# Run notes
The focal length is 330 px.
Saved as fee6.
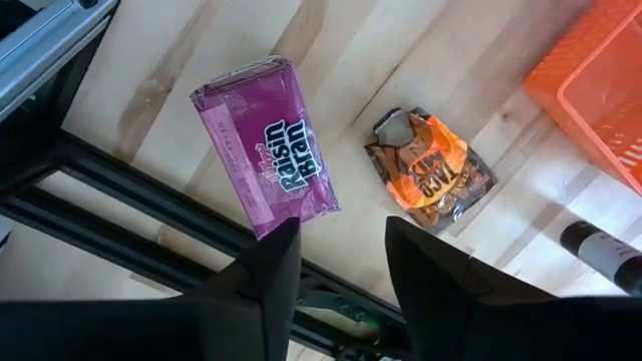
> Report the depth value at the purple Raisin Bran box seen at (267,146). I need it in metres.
The purple Raisin Bran box seen at (267,146) sits 0.132 meters from the camera.
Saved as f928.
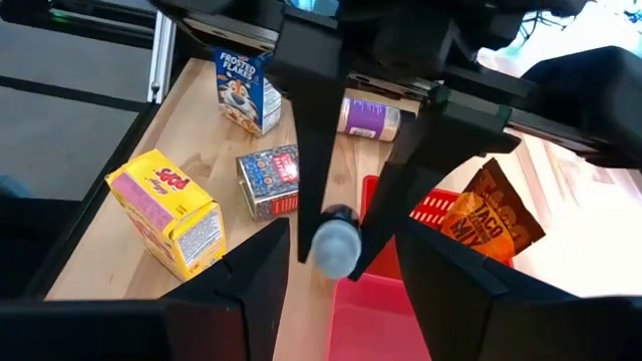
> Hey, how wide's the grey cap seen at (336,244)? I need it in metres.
A gripper closing on the grey cap seen at (336,244) needs an opening of about 0.018 meters.
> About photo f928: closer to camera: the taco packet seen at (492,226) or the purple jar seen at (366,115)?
Weighing the taco packet seen at (492,226) against the purple jar seen at (366,115) for camera distance, the nearer is the taco packet.
